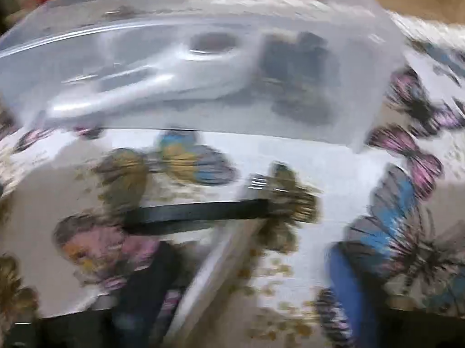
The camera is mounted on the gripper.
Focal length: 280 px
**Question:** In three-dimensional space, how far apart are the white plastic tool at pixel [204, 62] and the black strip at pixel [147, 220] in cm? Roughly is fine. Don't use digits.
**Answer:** eight centimetres

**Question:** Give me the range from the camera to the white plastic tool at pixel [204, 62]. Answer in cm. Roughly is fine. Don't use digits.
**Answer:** twelve centimetres

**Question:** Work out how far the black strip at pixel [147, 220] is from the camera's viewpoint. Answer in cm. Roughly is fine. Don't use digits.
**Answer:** twelve centimetres

